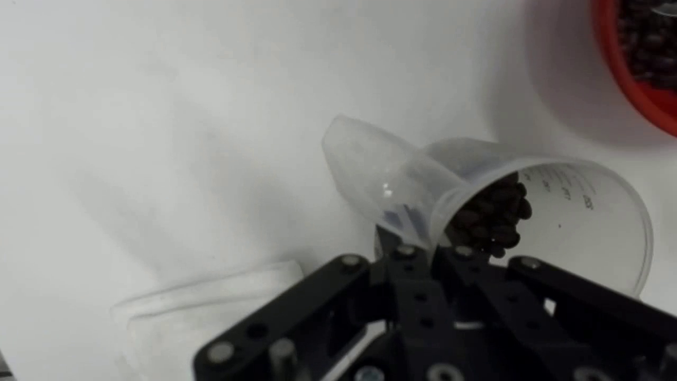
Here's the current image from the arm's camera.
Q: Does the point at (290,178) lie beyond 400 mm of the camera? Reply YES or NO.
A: NO
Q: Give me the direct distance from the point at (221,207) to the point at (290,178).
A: 50 mm
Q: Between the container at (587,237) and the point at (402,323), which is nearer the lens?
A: the point at (402,323)
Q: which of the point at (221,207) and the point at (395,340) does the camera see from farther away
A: the point at (221,207)
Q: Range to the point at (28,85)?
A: 236 mm
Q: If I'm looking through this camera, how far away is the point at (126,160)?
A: 246 mm
